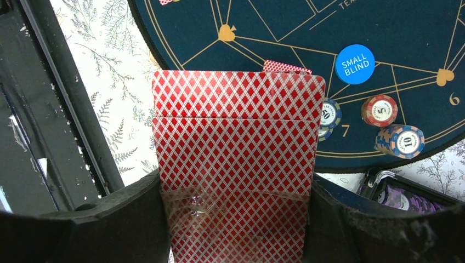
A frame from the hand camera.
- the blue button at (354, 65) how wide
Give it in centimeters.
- 5.1 centimeters or so.
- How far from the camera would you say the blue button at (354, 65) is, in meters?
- That's 0.302 meters.
